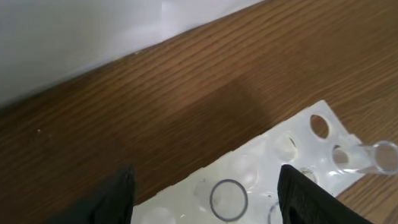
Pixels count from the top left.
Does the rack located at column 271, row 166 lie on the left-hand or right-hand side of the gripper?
right
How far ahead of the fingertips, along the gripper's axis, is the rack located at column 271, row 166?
4.6 centimetres
